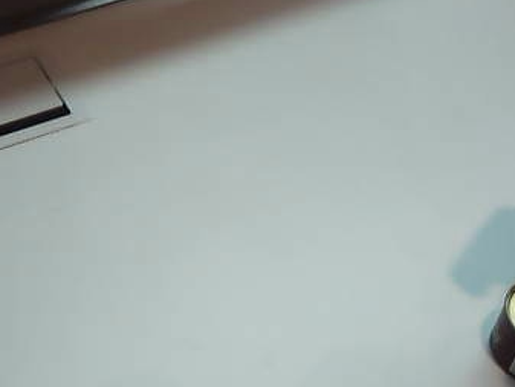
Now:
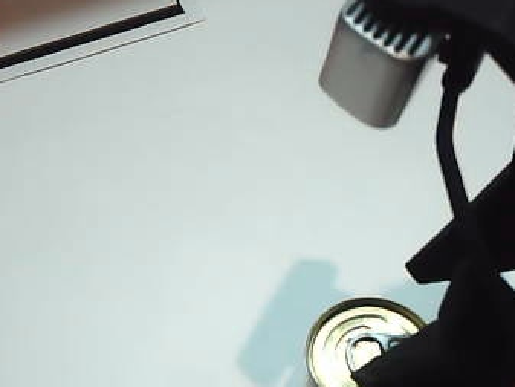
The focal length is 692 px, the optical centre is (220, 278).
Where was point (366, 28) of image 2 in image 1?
moved
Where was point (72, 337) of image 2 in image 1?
out of view
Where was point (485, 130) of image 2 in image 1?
[358, 212]
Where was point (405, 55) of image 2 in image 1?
moved
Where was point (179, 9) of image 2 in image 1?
[65, 110]
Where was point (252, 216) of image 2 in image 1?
[148, 306]
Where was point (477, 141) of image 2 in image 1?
[352, 222]
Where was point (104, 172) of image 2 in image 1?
out of view
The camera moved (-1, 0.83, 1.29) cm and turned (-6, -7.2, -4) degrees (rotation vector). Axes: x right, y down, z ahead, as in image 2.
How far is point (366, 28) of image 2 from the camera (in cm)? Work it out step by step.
In image 1: it moved, so can't triangulate
Depth ≈ 17.8 cm
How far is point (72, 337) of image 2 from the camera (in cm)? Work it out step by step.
In image 1: out of view, so can't triangulate
Depth ≈ 38.6 cm
